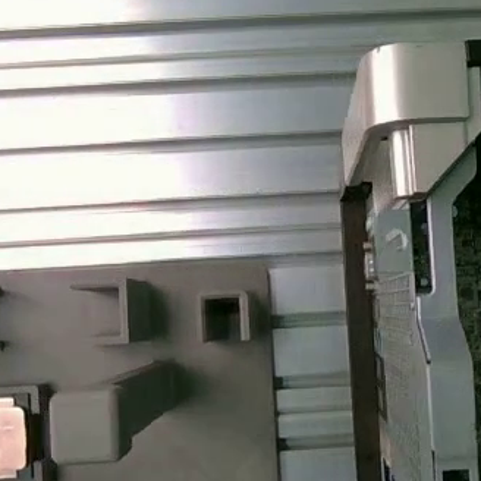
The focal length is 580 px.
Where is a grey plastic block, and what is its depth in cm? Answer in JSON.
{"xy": [96, 421], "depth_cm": 23.2}
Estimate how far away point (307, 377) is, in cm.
38.0
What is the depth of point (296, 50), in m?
0.39
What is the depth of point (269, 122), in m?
0.38
